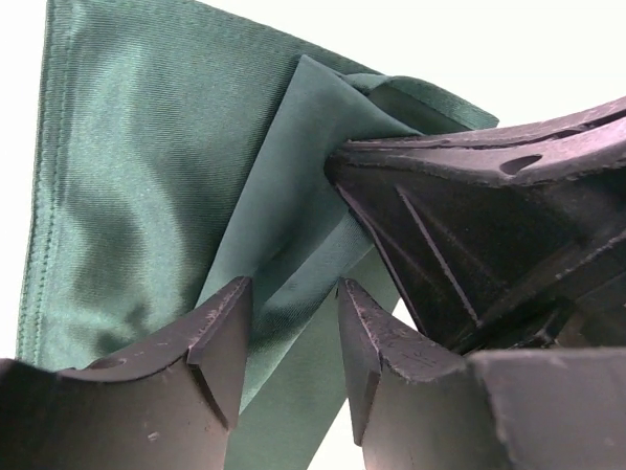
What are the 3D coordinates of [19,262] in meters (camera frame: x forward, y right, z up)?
(0.143, -0.104, -0.010)

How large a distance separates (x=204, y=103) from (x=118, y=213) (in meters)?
0.050

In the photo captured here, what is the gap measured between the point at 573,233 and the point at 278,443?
188mm

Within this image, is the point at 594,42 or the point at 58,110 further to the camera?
the point at 594,42

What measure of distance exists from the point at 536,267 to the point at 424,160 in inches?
1.54

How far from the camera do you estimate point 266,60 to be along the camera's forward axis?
5.55 inches

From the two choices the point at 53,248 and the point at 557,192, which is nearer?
the point at 557,192

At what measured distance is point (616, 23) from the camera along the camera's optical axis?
0.185 m

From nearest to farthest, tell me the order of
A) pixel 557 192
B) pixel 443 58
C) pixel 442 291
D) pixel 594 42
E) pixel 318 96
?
pixel 557 192
pixel 442 291
pixel 318 96
pixel 443 58
pixel 594 42

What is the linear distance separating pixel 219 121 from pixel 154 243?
53mm

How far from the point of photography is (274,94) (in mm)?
147

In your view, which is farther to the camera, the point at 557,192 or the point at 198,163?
the point at 198,163

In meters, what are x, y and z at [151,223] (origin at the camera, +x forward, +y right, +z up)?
(0.153, -0.061, 0.004)

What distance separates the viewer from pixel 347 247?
0.158 metres

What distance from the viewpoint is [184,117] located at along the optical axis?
0.140 meters

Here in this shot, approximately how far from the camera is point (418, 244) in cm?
12.2

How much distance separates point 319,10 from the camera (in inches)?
5.51

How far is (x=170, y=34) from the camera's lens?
0.419 feet

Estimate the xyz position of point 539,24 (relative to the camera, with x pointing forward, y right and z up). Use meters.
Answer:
(0.172, 0.095, 0.088)

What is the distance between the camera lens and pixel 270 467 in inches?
8.72

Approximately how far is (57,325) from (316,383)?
4.64 inches

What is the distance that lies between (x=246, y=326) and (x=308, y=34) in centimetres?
10.5

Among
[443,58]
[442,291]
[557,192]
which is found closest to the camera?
[557,192]
